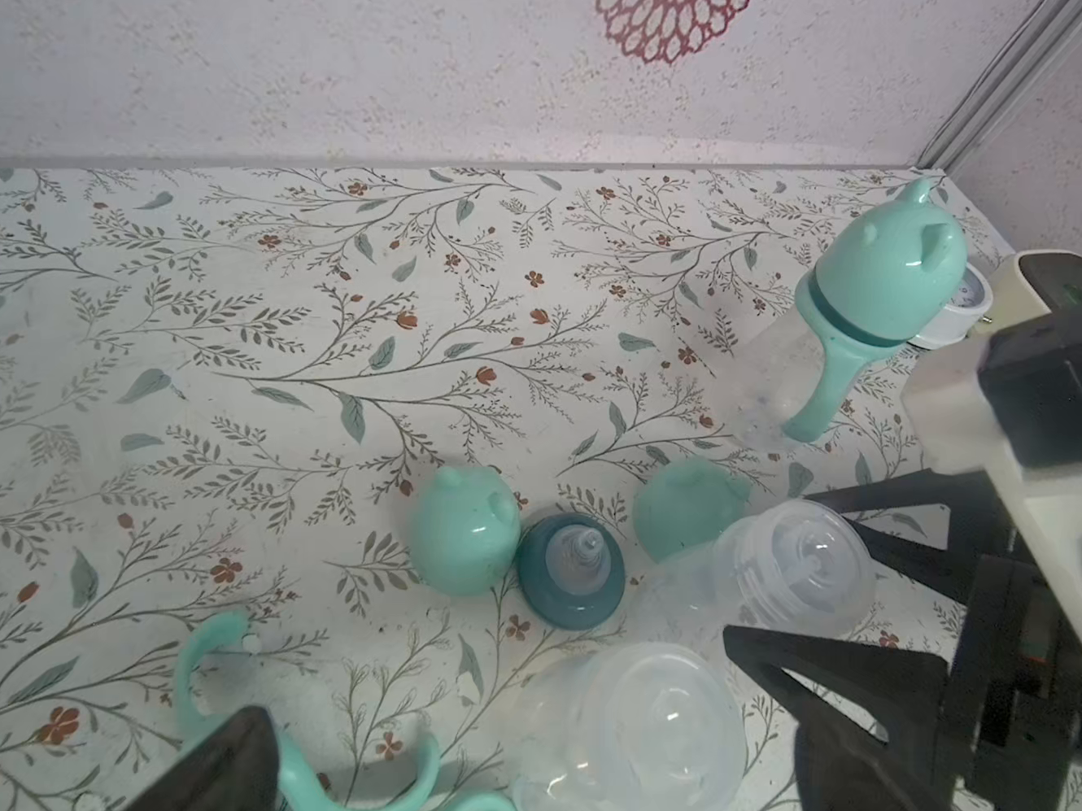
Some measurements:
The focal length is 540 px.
### Edge to edge, how wide is the mint cap? Reply in plain English.
To grasp the mint cap, the gripper must open about 6.2 cm.

### Could you work out the distance between the mint cap at (461, 531) and the teal collar at (573, 569)? Reply in plain English.
In the real scene, the mint cap and the teal collar are separated by 6.7 cm, point to point.

### please estimate depth for the mint cap
Reply in plain English.
Seen from the camera, the mint cap lies at a depth of 28.7 cm.

